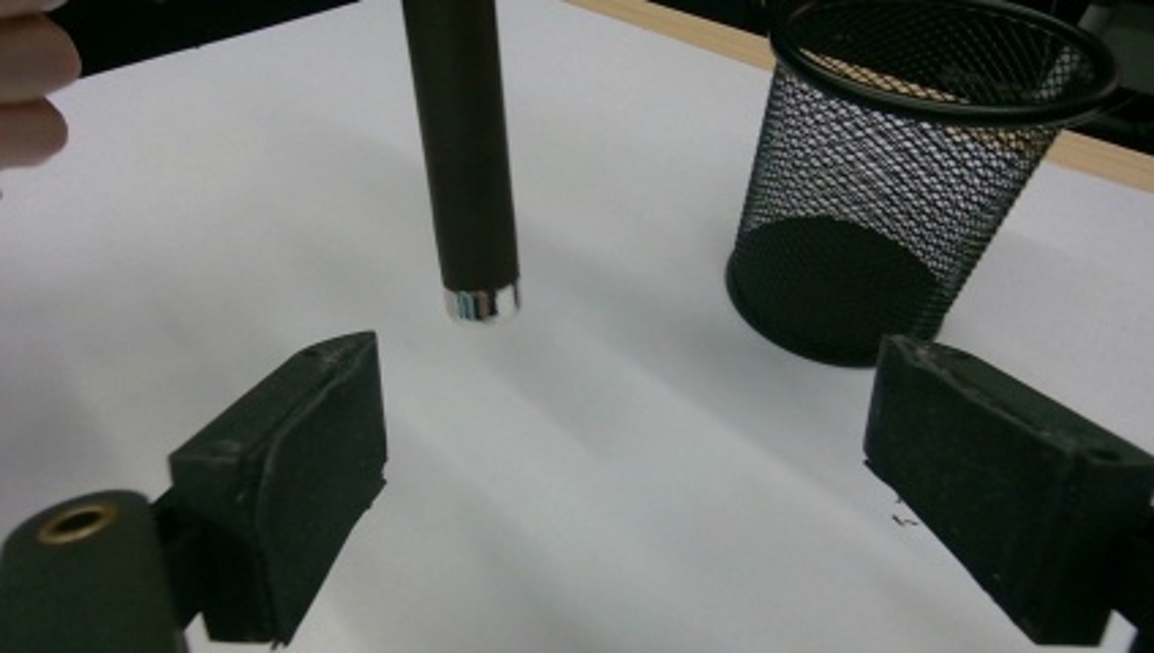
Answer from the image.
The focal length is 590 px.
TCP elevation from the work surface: 7.7 cm
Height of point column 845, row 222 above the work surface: 5.3 cm
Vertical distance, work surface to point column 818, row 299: 2.2 cm
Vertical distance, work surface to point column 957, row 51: 8.7 cm
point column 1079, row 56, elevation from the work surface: 9.5 cm
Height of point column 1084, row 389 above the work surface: 0.0 cm
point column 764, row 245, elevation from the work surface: 3.0 cm
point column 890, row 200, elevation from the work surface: 6.5 cm
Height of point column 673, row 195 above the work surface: 0.0 cm
